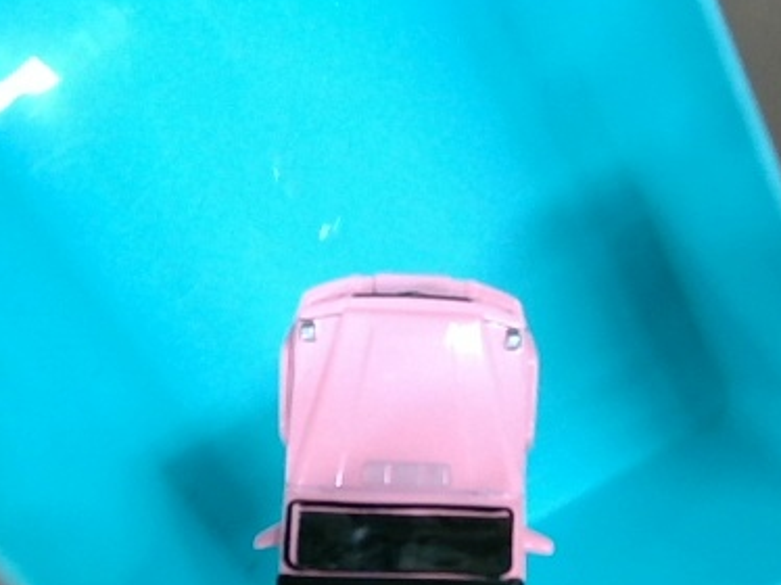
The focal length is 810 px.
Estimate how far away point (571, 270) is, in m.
0.285
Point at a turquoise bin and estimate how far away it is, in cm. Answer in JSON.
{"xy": [101, 115], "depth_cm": 25.1}
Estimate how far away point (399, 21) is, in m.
0.252
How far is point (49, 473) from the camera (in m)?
0.260
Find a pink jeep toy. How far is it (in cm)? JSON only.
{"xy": [406, 370], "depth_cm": 16.1}
